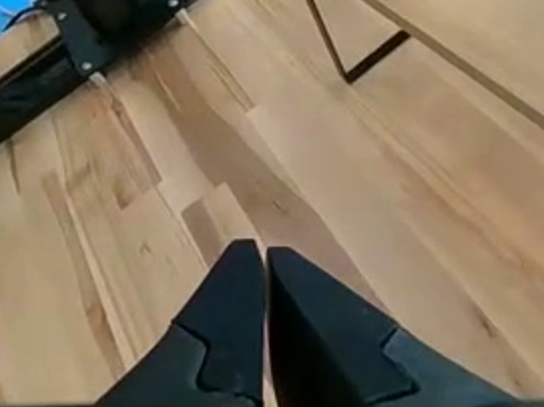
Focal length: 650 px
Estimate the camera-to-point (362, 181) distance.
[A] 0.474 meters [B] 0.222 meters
A
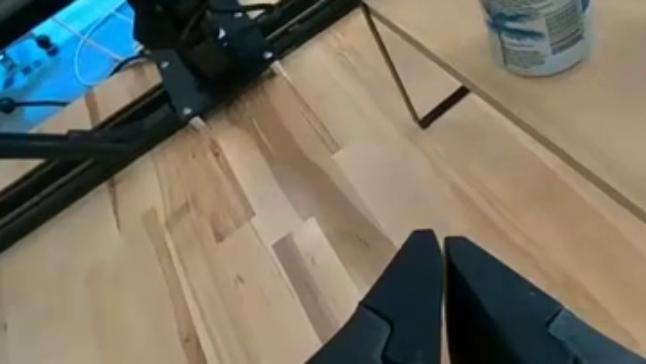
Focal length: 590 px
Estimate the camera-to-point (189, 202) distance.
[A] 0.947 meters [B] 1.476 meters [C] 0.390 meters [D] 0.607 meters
D
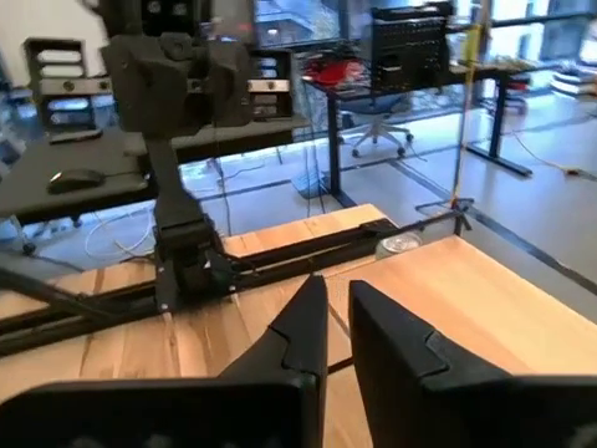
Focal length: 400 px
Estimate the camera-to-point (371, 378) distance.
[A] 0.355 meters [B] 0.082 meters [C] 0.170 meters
B
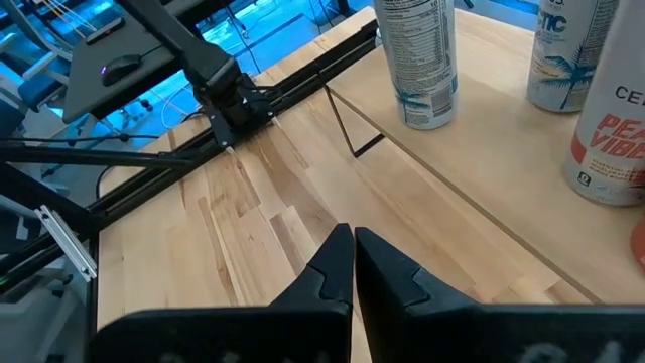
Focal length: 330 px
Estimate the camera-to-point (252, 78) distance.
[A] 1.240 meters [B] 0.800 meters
B
